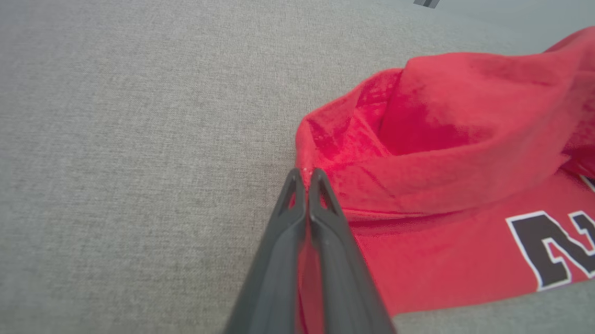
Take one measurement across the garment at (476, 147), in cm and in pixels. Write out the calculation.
True size ≈ 13.9 cm
Endpoints: (460, 53), (502, 298)
Size in the image = √((502 − 460)² + (298 − 53)²) = 249 px
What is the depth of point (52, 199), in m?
0.114
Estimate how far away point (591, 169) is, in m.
0.173
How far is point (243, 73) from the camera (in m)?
0.179
